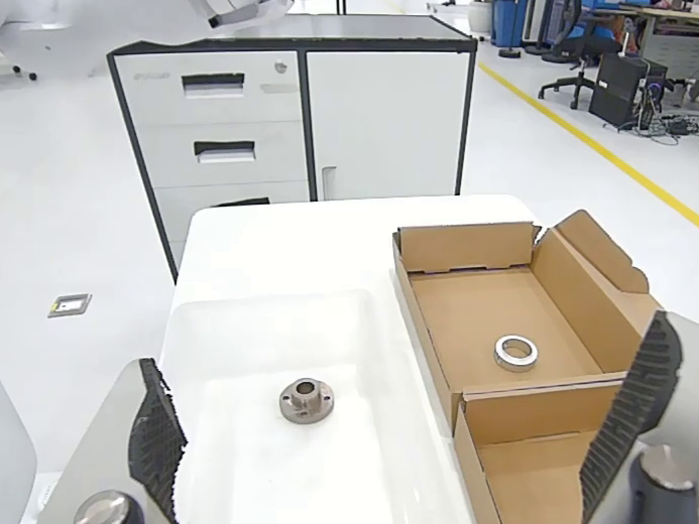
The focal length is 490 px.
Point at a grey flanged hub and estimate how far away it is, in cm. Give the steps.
Pixel: (308, 399)
Edges: (279, 401), (334, 401)
Size in pixels = 334 - 279 = 55 px
True size ≈ 5.5 cm
Depth = focal length * true size / size in pixels = 490 * 5.5 / 55 = 49.0 cm
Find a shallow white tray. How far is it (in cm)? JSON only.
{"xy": [235, 321], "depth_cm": 51.0}
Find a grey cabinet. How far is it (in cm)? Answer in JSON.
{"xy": [296, 107], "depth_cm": 105.2}
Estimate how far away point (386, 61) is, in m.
1.030
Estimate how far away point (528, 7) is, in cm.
485.1
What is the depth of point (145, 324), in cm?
157.2
